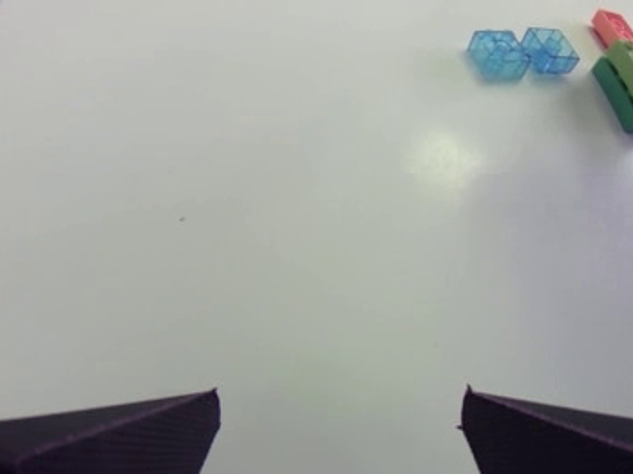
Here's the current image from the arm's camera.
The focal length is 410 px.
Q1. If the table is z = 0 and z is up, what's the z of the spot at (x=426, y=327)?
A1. about 0.000 m

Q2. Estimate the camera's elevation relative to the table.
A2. about 0.199 m

